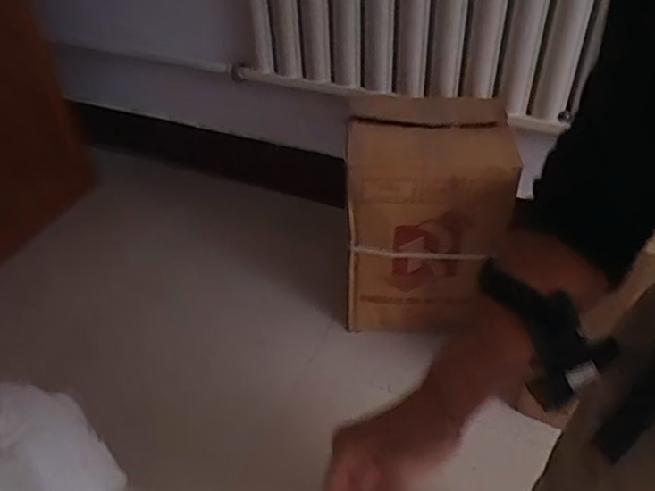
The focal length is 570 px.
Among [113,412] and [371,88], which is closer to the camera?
[371,88]

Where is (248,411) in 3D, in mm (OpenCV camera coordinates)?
(-250, 528, 1831)

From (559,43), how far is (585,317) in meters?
0.201

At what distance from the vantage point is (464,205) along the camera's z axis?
1233 mm

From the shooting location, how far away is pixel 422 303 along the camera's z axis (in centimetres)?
145.7

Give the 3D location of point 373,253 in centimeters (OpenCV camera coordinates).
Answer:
(10.7, 1.7, 132.3)

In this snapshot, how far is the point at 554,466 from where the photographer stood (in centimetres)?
79.2

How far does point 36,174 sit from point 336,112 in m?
0.842

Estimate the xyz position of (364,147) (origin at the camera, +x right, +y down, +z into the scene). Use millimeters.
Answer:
(76, -203, 1189)

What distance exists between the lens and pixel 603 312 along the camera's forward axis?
1.397 feet

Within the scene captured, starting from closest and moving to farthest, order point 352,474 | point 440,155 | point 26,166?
point 352,474
point 440,155
point 26,166

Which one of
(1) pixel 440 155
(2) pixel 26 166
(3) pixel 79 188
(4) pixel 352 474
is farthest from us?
(3) pixel 79 188

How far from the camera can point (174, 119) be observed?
1979mm

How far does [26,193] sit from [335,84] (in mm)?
912

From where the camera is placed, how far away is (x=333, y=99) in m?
1.581

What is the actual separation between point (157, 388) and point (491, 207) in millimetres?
1220

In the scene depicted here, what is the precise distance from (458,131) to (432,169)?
0.126 meters

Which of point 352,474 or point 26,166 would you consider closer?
point 352,474

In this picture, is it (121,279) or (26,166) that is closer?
(26,166)

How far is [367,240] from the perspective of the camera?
1296mm

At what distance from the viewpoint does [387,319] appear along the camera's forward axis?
149.6cm

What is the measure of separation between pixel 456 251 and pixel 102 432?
4.089ft

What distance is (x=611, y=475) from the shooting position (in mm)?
656
